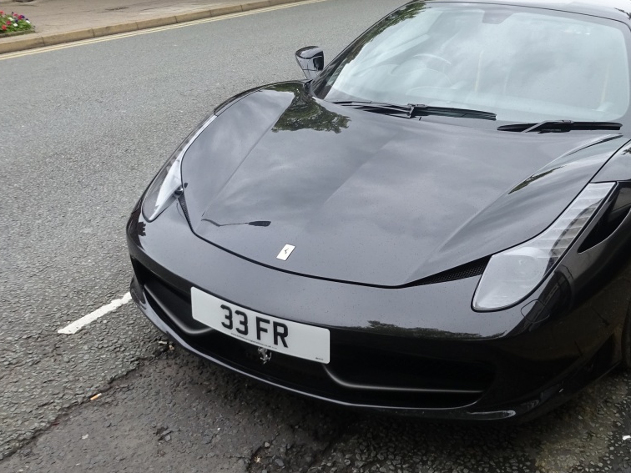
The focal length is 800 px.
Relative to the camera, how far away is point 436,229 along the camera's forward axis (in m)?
2.62

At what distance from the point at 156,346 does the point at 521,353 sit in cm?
166

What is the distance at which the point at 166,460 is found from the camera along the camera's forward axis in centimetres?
274

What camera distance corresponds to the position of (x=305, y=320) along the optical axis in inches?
96.5

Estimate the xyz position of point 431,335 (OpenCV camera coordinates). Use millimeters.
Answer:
(344, 291, 2351)

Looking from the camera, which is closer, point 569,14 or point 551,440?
point 551,440

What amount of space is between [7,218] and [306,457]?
2.98 m

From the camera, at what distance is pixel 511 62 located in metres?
3.60

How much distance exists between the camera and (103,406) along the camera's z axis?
10.0 ft

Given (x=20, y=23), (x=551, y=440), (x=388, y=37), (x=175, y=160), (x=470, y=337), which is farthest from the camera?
(x=20, y=23)

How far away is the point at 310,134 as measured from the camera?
3.34 metres

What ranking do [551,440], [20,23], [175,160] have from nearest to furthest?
[551,440], [175,160], [20,23]

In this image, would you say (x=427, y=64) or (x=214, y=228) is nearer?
(x=214, y=228)

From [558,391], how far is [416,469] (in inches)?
20.9

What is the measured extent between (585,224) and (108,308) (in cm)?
221

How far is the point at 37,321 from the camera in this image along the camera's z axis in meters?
3.68

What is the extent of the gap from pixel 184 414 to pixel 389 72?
1.85 metres

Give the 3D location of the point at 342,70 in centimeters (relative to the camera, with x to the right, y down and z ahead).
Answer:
(14, -84, 398)

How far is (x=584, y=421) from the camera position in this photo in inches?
113

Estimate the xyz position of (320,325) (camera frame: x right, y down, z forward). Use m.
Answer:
(0.02, 0.27, 2.43)

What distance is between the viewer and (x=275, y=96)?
3865 millimetres

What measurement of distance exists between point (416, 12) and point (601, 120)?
137cm

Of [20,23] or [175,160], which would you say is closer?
[175,160]
